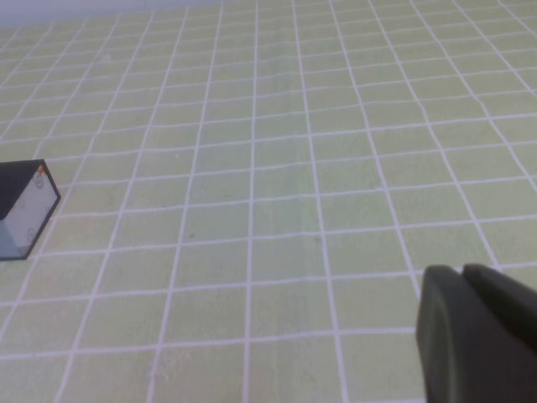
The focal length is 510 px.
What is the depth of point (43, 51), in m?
0.648
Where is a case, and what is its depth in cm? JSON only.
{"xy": [24, 208], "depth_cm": 35.5}
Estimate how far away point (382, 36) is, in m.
0.576
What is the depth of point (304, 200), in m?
0.371
